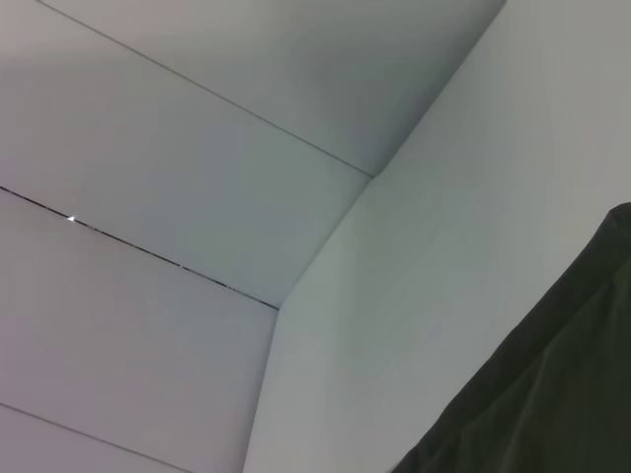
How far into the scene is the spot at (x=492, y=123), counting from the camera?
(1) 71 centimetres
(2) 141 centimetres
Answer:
(1)
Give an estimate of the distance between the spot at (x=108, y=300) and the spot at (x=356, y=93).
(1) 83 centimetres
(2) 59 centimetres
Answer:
(2)
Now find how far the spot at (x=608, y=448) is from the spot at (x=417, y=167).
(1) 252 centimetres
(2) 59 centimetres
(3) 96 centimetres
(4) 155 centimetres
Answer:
(2)
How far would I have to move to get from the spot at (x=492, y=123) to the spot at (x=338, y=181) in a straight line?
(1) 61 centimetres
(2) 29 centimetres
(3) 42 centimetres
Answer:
(3)
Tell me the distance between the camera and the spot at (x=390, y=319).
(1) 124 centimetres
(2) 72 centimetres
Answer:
(2)
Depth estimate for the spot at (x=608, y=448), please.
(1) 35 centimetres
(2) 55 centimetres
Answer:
(1)
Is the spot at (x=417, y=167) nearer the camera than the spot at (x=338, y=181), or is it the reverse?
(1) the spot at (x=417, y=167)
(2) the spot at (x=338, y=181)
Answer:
(1)
